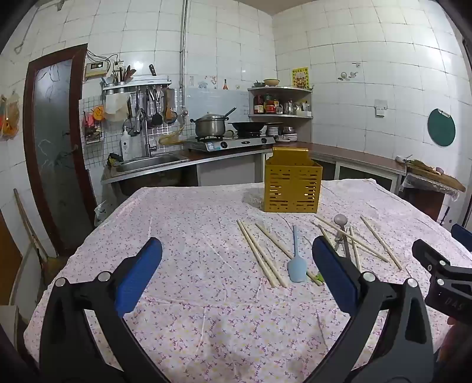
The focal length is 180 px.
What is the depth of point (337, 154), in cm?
130.6
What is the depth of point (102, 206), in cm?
122.0
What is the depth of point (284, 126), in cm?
220.0
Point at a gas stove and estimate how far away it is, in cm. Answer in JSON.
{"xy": [215, 144], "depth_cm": 126.9}
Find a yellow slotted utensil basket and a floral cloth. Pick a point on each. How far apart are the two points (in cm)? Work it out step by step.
Yellow slotted utensil basket: pixel (292, 180), depth ~ 45.2 cm
Floral cloth: pixel (209, 318), depth ~ 19.7 cm
Offset in the image plane ~ 26.6 cm
Depth offset = 45.2 - 19.7 = 25.5 cm
Total distance = sqrt(offset in the image plane**2 + depth offset**2) = sqrt(26.6**2 + 25.5**2) = 36.8 cm
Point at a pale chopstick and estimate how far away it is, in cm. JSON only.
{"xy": [382, 242], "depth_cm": 30.1}
